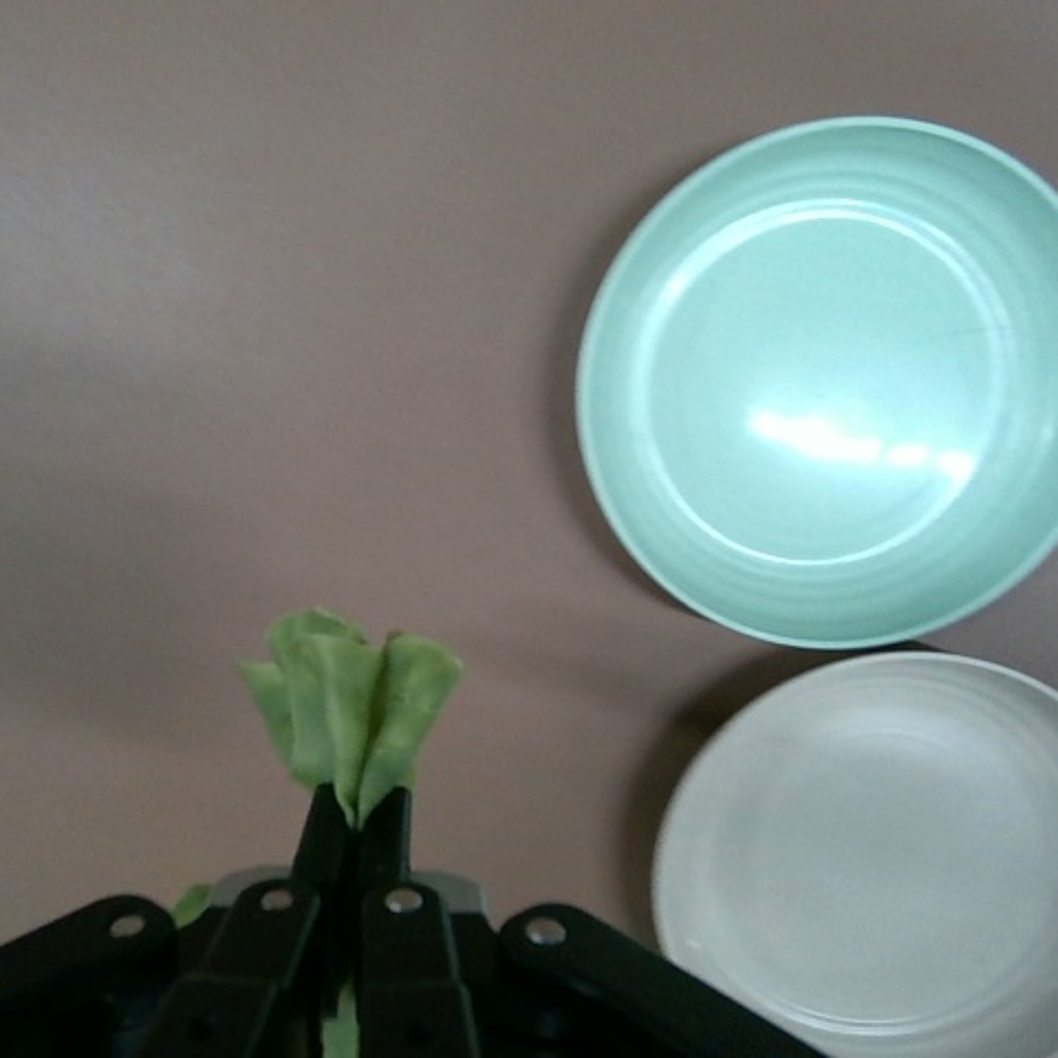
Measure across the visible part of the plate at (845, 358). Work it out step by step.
True size ≈ 19.9 cm
Edges: (845, 120), (845, 646)
Apparent size = 646 - 120 = 526 px
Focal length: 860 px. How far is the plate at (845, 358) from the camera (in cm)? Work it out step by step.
Distance from the camera = focal length × true size / apparent size = 860 × 19.9 / 526 = 32.5 cm
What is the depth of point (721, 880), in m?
0.364
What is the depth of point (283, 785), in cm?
38.7
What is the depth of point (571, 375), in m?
0.353
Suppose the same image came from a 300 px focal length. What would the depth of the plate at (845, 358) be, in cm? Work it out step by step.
Distance from the camera = focal length × true size / apparent size = 300 × 19.9 / 526 = 11.3 cm
